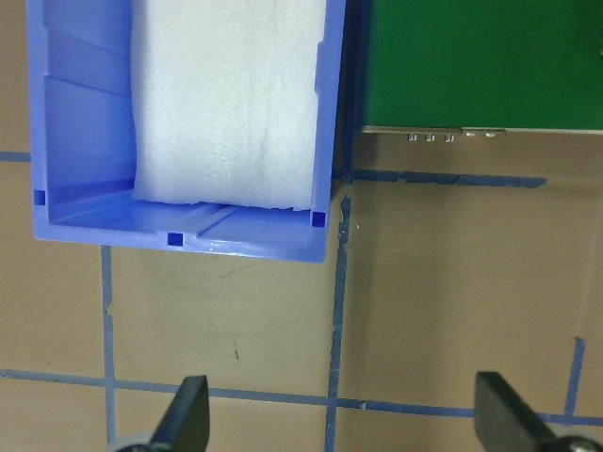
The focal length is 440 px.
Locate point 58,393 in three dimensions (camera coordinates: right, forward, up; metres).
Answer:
(-0.267, 0.471, -0.182)

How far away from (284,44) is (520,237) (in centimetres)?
27.8

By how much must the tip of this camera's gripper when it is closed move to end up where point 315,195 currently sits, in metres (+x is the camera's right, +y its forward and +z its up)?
(-0.005, 0.138, 0.079)

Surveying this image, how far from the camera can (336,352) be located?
440 mm

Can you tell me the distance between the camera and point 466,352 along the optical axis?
0.43 metres

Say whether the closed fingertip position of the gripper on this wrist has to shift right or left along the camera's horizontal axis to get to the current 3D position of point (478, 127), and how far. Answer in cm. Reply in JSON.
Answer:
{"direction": "right", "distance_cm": 12.1}

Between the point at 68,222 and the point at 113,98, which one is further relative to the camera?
the point at 113,98

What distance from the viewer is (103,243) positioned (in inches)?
12.29

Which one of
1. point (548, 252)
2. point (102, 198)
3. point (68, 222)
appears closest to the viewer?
point (68, 222)

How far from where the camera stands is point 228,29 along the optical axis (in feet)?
1.24

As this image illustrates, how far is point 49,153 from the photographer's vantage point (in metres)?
0.31

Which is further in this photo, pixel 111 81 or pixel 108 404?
pixel 108 404

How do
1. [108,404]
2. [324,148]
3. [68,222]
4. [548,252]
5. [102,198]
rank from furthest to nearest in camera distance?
1. [108,404]
2. [548,252]
3. [102,198]
4. [68,222]
5. [324,148]

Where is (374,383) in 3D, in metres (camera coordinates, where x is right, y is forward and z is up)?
(0.070, 0.444, -0.162)

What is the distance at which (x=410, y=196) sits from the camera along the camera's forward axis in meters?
0.41

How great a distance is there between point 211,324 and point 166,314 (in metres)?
0.05

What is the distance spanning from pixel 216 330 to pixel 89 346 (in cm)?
13.7

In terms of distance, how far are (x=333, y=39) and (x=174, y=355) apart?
0.34m

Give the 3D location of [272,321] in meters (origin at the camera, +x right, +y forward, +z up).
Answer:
(-0.033, 0.438, -0.097)

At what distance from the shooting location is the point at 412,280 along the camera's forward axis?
42.1 centimetres

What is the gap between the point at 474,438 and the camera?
44.9cm

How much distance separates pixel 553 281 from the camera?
1.352 feet

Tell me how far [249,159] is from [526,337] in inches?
12.49

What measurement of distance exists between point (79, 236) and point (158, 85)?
15.9cm

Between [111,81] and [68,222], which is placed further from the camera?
[111,81]

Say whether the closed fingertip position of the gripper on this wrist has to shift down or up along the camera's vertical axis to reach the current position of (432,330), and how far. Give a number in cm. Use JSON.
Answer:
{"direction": "down", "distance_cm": 4.5}

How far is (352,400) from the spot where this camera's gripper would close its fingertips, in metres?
0.32
